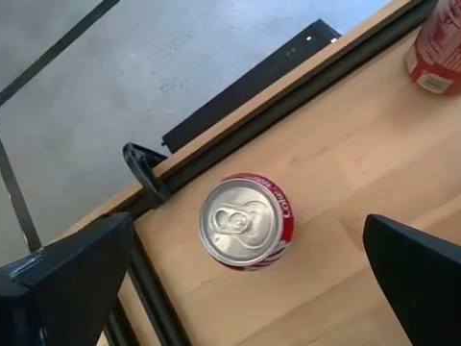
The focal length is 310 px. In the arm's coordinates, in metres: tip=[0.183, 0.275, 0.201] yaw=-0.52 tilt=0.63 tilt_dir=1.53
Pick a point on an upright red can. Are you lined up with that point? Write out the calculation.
Upright red can: pixel (246, 221)
Going straight down, the gripper lands at: (273, 234)
Gap right in the image ≈ -0.016 m
Gap up in the image ≈ 0.008 m
Image right, in the arm's axes = (cos(yaw), sin(yaw)) = (cos(-0.52), sin(-0.52)) = (0.868, -0.497)
Image up, in the arm's axes = (-sin(yaw), cos(yaw)) = (0.497, 0.868)
Move = gap right * image right + gap up * image up = -0.016 * (0.868, -0.497) + 0.008 * (0.497, 0.868) = (-0.010, 0.015) m
Target = tip + move = (0.183, 0.275) + (-0.010, 0.015) = (0.173, 0.290) m
Distance to move = sqrt((-0.010)^2 + 0.015^2) = 0.018 m
Lined up (within 0.02 m)? 0.018 < 0.02, so yes
